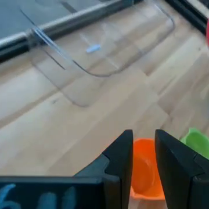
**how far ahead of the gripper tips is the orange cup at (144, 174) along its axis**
15.4 centimetres

